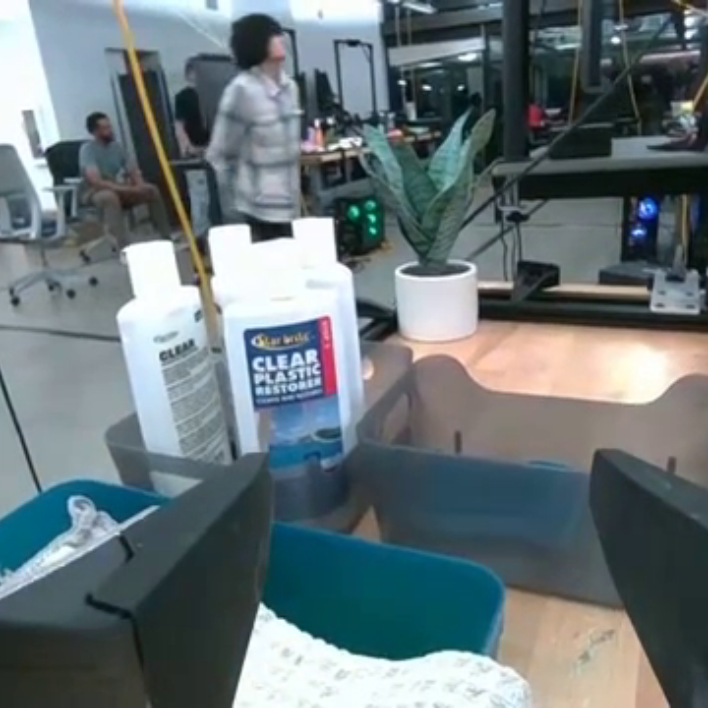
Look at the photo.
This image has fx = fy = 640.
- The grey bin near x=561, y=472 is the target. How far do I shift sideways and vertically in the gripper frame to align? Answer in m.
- right: 0.078 m / down: 0.094 m
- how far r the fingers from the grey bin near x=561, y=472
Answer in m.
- 0.203 m
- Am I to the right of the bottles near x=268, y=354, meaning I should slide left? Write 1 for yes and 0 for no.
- 1
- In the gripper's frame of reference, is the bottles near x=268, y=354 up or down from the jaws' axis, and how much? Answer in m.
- down: 0.058 m
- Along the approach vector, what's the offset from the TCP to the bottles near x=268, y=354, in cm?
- 22.6 cm
